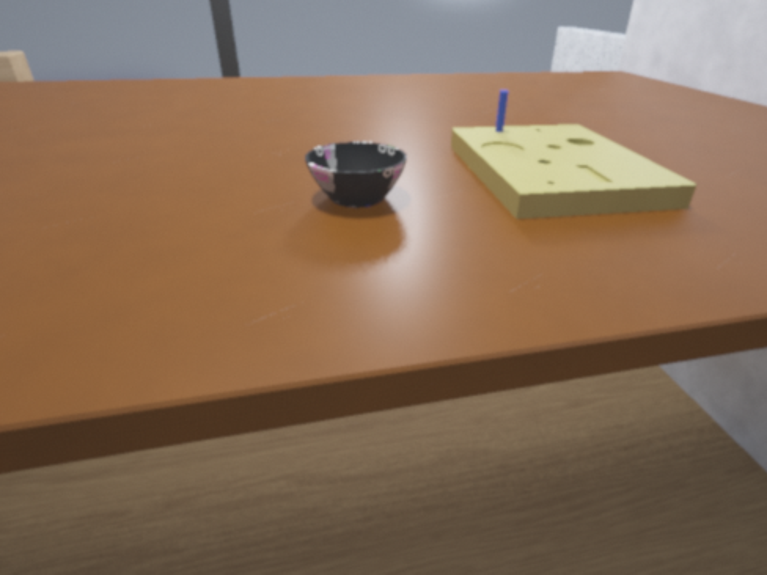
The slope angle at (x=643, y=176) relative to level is 0 degrees.
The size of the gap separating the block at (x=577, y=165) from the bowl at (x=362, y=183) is 85 millimeters.
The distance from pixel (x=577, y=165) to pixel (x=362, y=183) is 214 millimeters.
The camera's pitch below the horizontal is 33 degrees.
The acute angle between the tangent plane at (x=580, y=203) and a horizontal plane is 90 degrees.
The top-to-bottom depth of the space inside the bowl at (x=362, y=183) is 35 millimeters.
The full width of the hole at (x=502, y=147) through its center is 45 millimeters.
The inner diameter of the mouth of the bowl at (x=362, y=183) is 84 millimeters.
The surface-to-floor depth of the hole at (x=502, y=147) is 3 millimeters.
